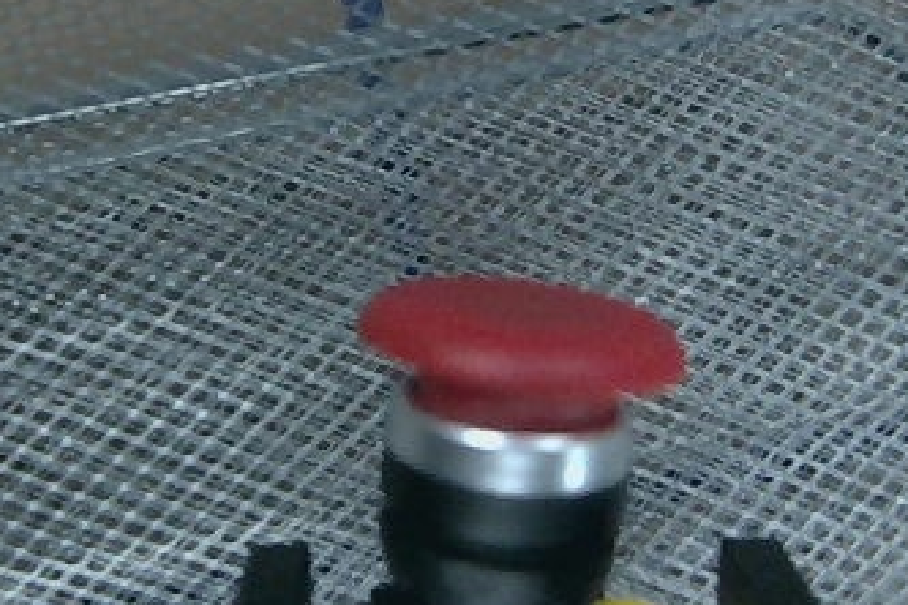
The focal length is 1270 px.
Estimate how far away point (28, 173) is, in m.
0.305
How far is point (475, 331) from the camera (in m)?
0.162
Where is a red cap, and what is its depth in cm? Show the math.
Location: (508, 352)
Edges: (383, 354), (683, 354)
Size in the image = 683 - 383 = 300 px
Actual size ≈ 4.0 cm
Distance = focal length · actual size / size in the image = 1270 · 4.0 / 300 = 16.9 cm
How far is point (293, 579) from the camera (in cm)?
14.6
